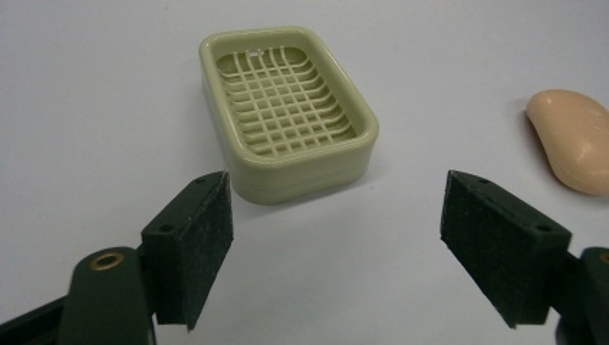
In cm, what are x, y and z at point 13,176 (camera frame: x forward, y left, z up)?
(16.9, 15.9, -0.2)

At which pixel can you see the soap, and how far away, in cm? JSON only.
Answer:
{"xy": [575, 147], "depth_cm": 19.9}

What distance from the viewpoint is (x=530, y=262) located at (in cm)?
6.7

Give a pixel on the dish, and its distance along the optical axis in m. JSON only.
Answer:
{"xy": [287, 108], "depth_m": 0.200}

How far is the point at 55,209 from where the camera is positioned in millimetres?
160

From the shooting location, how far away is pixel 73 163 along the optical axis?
178mm

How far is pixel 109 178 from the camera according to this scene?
0.572ft

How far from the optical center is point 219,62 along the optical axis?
21.4 centimetres

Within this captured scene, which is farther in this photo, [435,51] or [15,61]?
[435,51]

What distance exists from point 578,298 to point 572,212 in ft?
0.577

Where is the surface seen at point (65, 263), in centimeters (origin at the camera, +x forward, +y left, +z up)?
(14.5, 11.3, -4.3)

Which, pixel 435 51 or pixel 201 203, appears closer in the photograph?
pixel 201 203

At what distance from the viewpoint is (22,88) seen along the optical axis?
0.680 ft

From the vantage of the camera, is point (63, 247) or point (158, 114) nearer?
point (63, 247)

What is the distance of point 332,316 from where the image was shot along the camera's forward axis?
0.472 ft

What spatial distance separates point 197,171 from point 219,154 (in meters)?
0.017

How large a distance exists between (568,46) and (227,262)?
396 mm

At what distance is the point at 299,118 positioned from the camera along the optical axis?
197mm

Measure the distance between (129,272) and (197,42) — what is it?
9.49 inches
